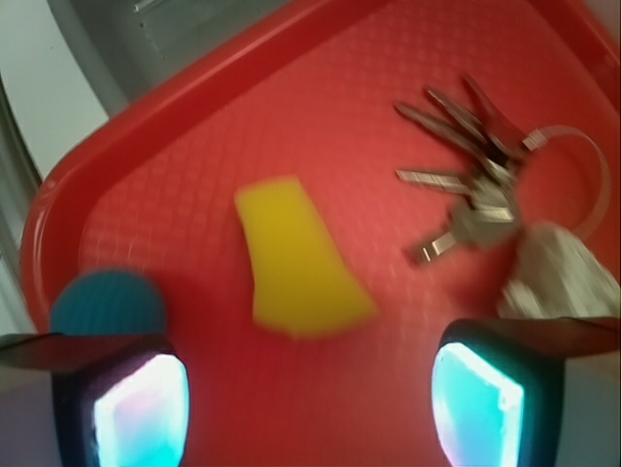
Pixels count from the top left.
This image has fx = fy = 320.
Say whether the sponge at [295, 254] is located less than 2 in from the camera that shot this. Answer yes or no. No.
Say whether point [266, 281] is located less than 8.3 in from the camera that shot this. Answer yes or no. Yes.
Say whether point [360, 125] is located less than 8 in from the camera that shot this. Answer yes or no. Yes.
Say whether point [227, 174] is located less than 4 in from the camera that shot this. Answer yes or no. No.
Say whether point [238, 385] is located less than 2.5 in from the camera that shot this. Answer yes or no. No.
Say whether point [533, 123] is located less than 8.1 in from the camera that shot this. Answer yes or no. Yes.
